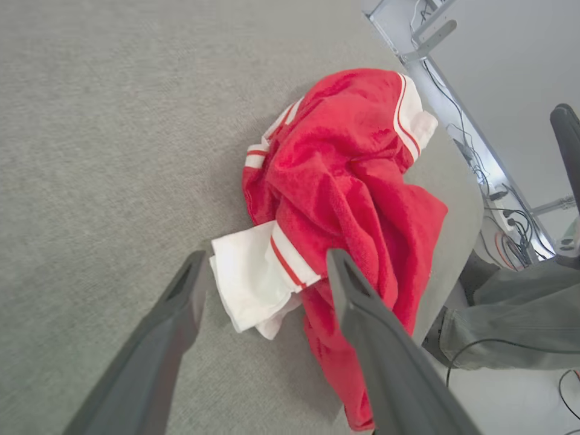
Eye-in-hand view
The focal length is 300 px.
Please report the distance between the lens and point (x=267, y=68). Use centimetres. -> 30.2
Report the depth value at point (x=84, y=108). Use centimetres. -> 18.7
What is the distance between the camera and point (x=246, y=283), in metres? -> 0.190
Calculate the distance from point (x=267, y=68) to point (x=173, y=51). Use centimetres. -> 9.7
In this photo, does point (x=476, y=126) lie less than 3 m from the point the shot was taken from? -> yes
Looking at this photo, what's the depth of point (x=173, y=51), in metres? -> 0.246
